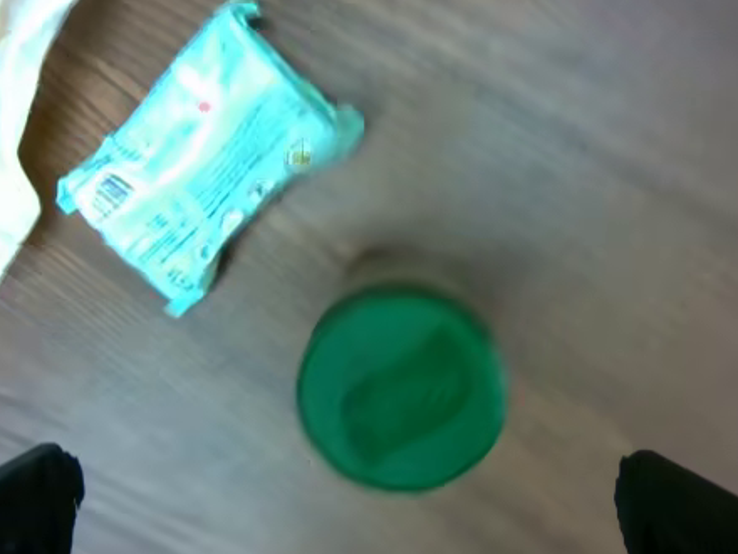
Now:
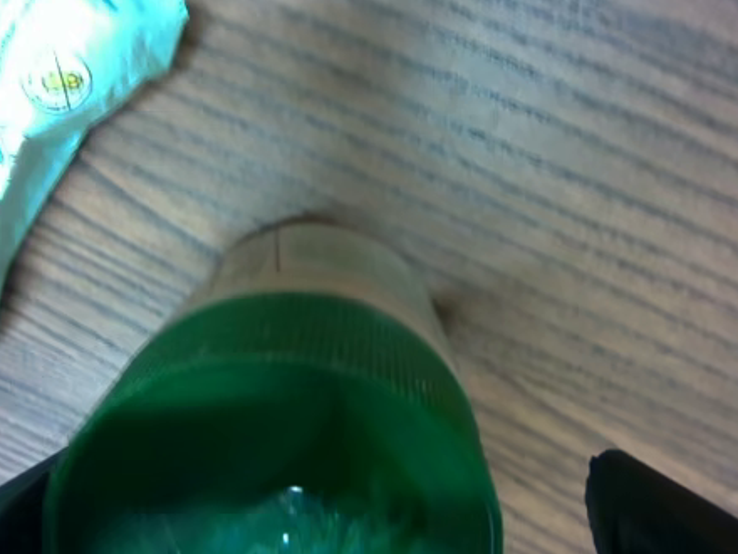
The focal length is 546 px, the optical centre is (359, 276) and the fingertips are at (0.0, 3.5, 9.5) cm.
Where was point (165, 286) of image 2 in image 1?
[310, 275]
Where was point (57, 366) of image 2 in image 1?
[235, 318]
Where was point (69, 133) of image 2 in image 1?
[288, 183]
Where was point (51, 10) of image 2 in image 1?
[305, 124]
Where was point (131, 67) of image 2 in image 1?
[332, 154]
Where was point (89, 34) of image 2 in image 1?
[320, 136]
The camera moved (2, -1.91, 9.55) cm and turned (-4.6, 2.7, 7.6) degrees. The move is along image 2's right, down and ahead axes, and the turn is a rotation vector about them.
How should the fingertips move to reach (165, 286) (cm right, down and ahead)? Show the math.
In image 1: (310, 275)
Lens distortion: small
With the camera's turn undone = (310, 275) rotated by (4.6, -2.7, -7.6) degrees = (281, 239)
Parallax in x = 281 - 165 = 116 px
Pixels from centre = 281 - 359 = -78 px
Depth = (focal length * move right - pixels from centre * move ahead) / parallax = (546 * 2 - (-78) * 9.55) / 116 = (1092 - (-744.9)) / 116 = 1836.9 / 116 = 15.8 cm
Right of the camera = (x - centre x) * depth / focal length = (165 - 359) * 15.8 / 546 = -5.6 cm
Down from the camera = (y - centre y) * depth / focal length = (286 - 276) * 15.8 / 546 = 0.3 cm
From the fingertips = (right, down, depth) - fingertips = (-5.6, 0.3, 15.8) - (0.0, 3.5, 9.5) = (-5.6, -3.2, 6.3) cm
Would closing now pinch that exact spot? no
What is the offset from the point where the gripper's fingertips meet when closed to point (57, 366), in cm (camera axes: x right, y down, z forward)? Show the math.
In image 1: (235, 318)
Lens distortion: small
With the camera's turn undone = (235, 318) rotated by (4.6, -2.7, -7.6) degrees = (212, 292)
Parallax in x = 212 - 57 = 155 px
Pixels from centre = 212 - 359 = -147 px
Depth = (focal length * move right - pixels from centre * move ahead) / parallax = (546 * 2 - (-147) * 9.55) / 155 = (1092 - (-1403.85)) / 155 = 2495.85 / 155 = 16.1 cm
Right of the camera = (x - centre x) * depth / focal length = (57 - 359) * 16.1 / 546 = -8.9 cm
Down from the camera = (y - centre y) * depth / focal length = (366 - 276) * 16.1 / 546 = 2.7 cm
From the fingertips = (right, down, depth) - fingertips = (-8.9, 2.7, 16.1) - (0.0, 3.5, 9.5) = (-8.9, -0.8, 6.6) cm
Would closing now pinch that exact spot? no
